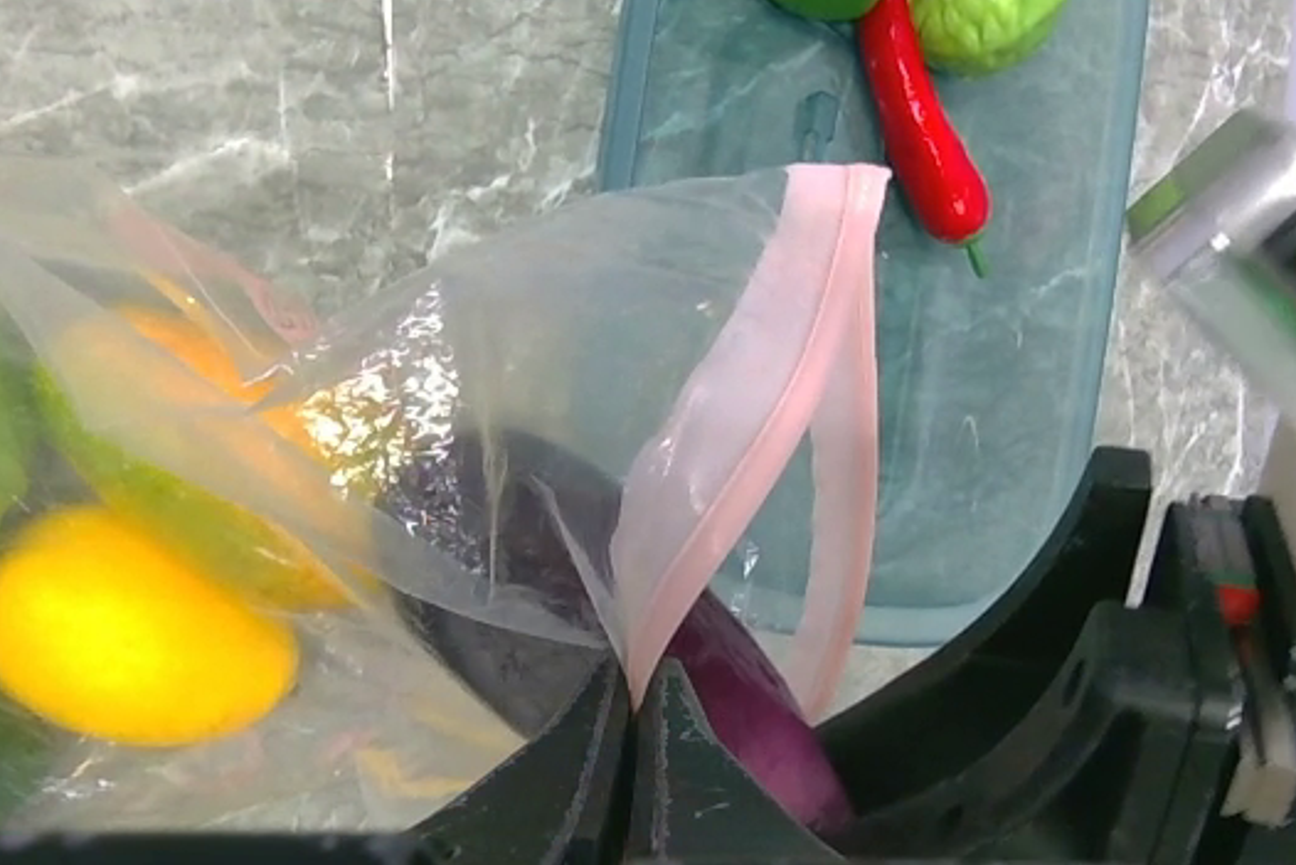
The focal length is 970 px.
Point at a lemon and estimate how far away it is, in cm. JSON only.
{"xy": [99, 629], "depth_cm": 25.2}
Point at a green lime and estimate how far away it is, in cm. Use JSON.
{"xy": [979, 13], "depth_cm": 41.1}
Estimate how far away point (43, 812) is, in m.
0.299
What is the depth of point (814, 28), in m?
0.431
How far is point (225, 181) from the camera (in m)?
0.313
